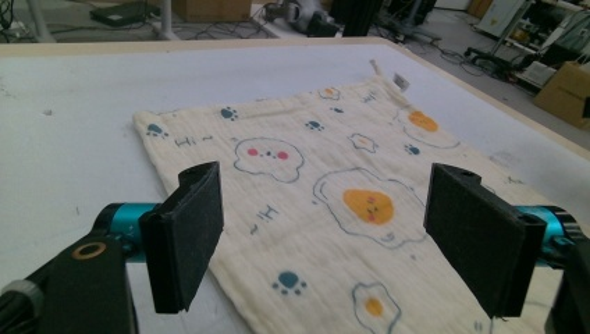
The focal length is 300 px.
Less than 10 centimetres between the lens and the cloth at pixel (327,160)? Write 1 for yes and 0 for no.
0
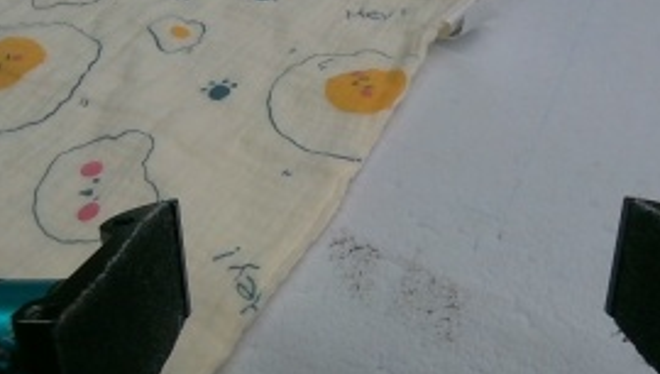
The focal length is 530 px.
Less than 48 centimetres between the lens and the cloth at pixel (130,72)? Write 1 for yes and 0 for no.
1
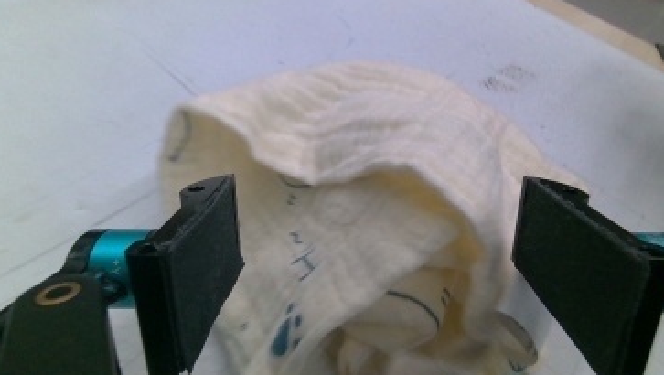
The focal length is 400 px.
Less than 6.9 centimetres between the lens and pixel (553,357)? Write 1 for yes and 0 for no.
0
